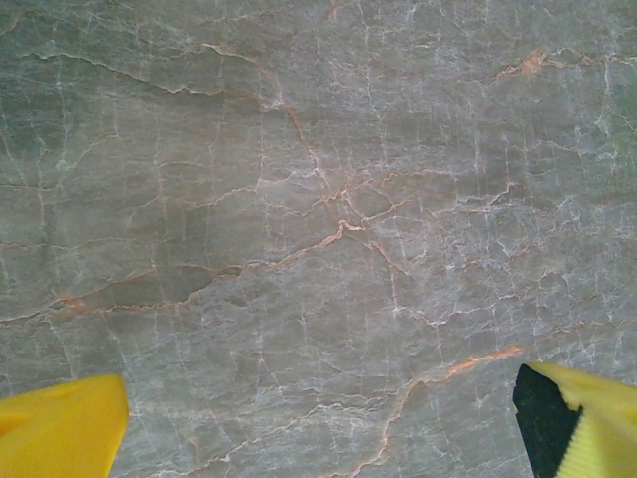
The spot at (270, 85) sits 18.2 centimeters from the camera.
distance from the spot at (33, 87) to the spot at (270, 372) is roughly 15.6 centimeters
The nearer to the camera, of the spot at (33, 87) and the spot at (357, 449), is the spot at (33, 87).
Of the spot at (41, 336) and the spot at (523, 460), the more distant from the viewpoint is the spot at (523, 460).
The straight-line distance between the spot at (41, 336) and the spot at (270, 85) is 14.5 centimeters.
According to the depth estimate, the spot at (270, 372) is 18.5 centimeters from the camera.
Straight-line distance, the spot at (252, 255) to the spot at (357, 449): 11.4 centimeters.
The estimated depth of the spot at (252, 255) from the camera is 18.1 centimeters.
